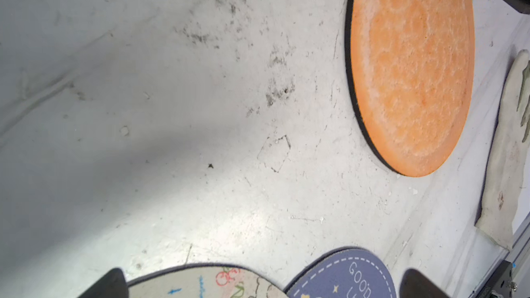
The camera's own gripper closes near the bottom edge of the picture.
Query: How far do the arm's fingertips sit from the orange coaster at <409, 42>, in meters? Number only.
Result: 0.216
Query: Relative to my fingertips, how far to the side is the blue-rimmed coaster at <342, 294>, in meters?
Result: 0.056 to the right
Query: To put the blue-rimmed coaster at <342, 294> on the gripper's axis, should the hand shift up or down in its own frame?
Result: down
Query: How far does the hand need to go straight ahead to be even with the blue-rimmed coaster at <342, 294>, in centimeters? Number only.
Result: 7.0
